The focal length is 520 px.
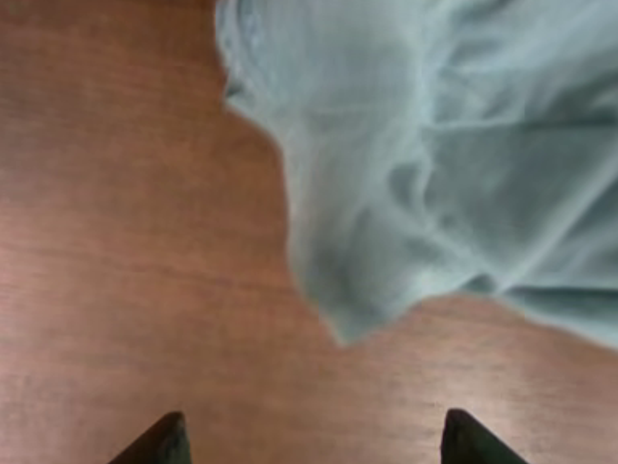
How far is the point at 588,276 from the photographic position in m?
0.137

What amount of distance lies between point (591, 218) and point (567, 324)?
0.032 m

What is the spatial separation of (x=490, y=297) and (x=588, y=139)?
0.161 feet

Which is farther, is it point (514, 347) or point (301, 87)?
point (514, 347)

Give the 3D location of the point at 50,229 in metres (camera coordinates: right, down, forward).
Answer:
(-0.067, -0.001, 0.136)

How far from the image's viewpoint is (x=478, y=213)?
129 millimetres

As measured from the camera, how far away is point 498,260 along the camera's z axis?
0.129m

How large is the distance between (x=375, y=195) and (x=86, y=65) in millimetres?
74

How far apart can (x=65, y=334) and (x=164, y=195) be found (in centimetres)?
5.0

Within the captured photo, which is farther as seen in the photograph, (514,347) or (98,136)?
(514,347)

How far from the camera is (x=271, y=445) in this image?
161 millimetres

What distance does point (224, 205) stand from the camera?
0.447 feet

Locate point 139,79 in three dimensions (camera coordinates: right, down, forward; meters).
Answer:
(-0.040, -0.036, 0.126)

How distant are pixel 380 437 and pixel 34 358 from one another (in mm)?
105

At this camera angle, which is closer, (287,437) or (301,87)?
(301,87)

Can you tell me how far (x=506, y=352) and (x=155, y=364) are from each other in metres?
0.103

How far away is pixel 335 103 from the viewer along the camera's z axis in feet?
0.405

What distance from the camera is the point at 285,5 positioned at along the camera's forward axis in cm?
12.0

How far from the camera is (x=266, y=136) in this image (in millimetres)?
131

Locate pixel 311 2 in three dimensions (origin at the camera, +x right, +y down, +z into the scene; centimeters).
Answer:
(0.1, -5.2, 12.0)

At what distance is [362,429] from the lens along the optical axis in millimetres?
160
